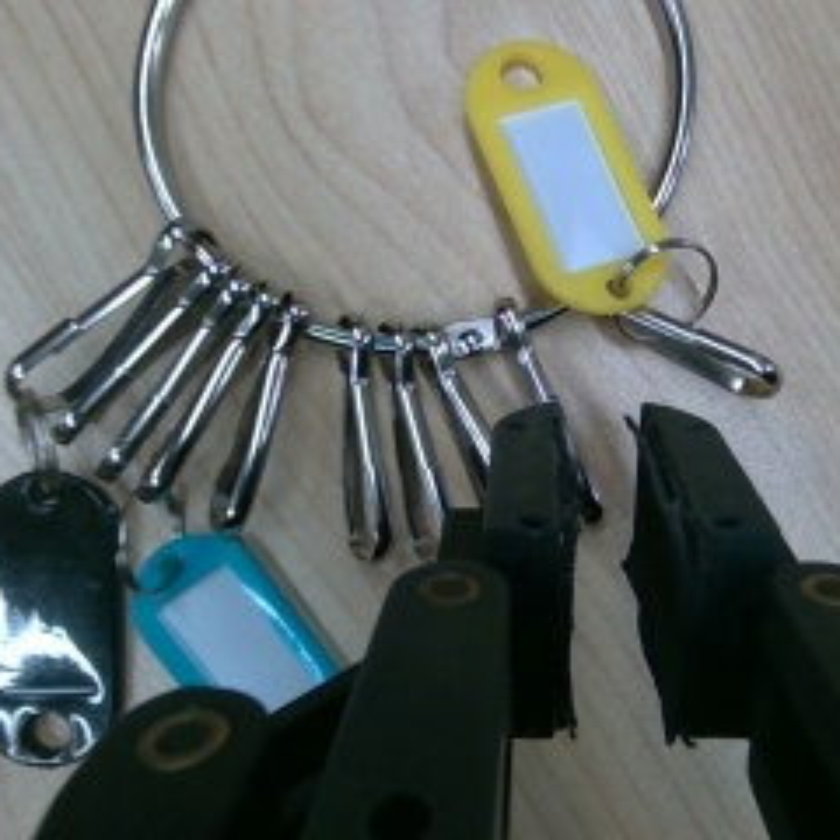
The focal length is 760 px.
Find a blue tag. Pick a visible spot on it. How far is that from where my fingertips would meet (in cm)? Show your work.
Where the fingertips would meet: at (594, 463), depth ≈ 11.2 cm
Blue tag: at (222, 621), depth ≈ 11.8 cm
Ahead = object depth − fingertip depth = 11.8 − 11.2 = 0.6 cm
Right of the fingertips ≈ -5.8 cm
Down from the fingertips ≈ 2.5 cm
Distance = √(ahead² + right² + down²) = √(0.6² + (-5.8)² + 2.5²) = 6.3 cm
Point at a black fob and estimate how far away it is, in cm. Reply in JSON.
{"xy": [47, 614], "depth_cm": 11.7}
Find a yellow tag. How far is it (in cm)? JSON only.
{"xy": [565, 187], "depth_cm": 11.9}
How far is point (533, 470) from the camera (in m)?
0.084
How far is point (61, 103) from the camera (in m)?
0.121
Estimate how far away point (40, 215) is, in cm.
12.1
